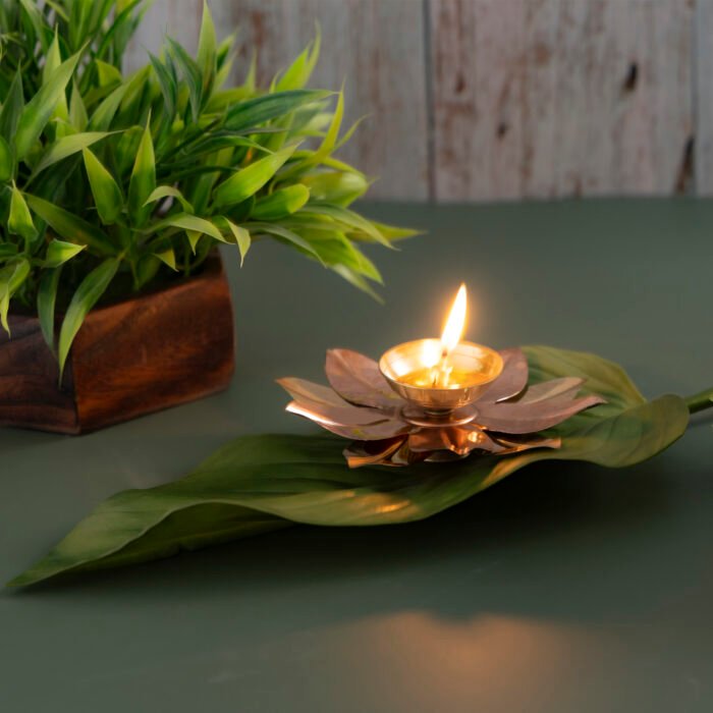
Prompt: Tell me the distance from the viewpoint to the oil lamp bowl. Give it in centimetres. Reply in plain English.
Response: 72 cm, roughly.

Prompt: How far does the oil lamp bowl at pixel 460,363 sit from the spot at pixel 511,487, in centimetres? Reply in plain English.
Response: ~5 cm

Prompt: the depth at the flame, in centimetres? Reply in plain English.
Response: Its depth is about 72 cm.

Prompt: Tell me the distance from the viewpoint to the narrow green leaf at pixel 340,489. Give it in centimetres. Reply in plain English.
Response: 68 cm or so.

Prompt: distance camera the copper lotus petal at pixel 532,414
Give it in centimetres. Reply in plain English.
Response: Approximately 70 cm.

